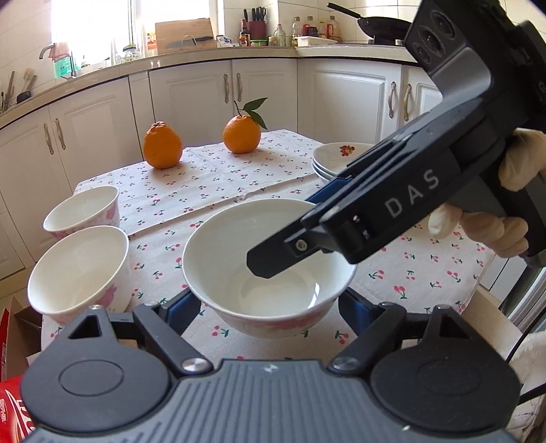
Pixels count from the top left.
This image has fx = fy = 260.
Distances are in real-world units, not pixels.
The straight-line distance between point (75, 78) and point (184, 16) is 94.7 cm.
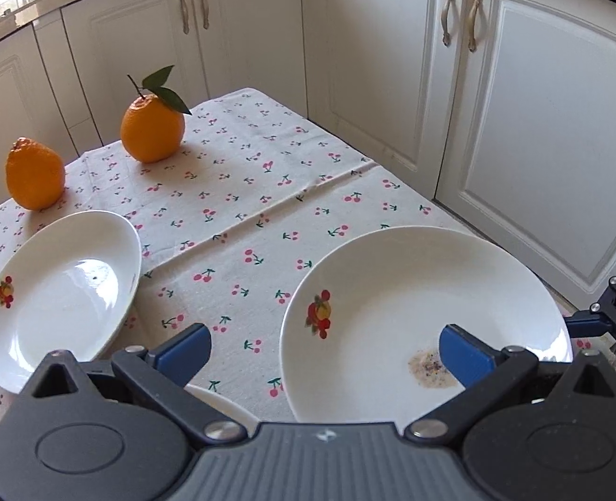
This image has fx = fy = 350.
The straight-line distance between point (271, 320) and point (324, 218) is 10.9 cm.
